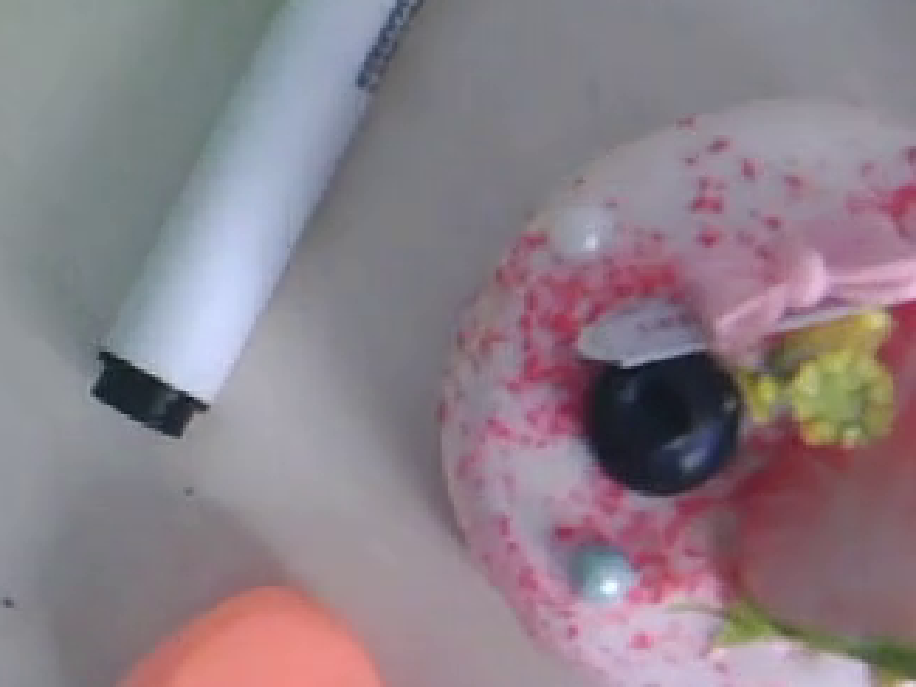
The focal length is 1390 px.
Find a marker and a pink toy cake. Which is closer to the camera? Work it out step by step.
Marker: at (288, 125), depth ≈ 16.8 cm
Pink toy cake: at (784, 392), depth ≈ 12.5 cm
Comparison: 12.5 < 16.8
Closer to the camera: pink toy cake
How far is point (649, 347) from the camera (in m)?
0.13
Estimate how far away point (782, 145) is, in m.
0.14
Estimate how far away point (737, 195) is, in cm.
13.8
